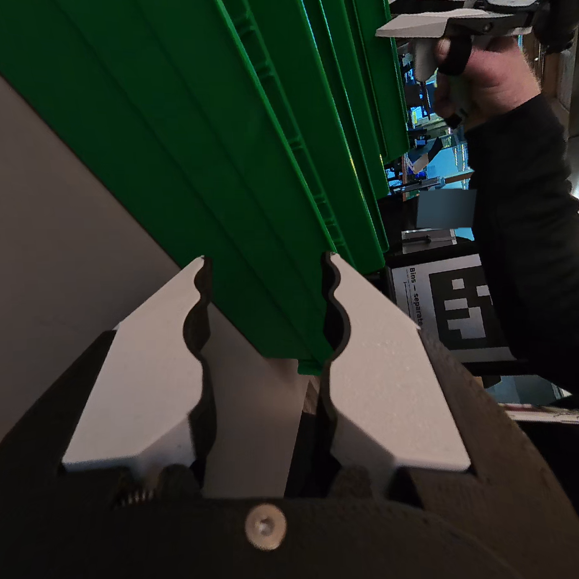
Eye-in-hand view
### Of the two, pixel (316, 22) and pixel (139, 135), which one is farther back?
Pixel (316, 22) is farther.

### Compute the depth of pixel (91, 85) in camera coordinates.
The camera is 12.5 cm from pixel (91, 85).

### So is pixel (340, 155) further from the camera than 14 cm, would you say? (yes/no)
Yes.

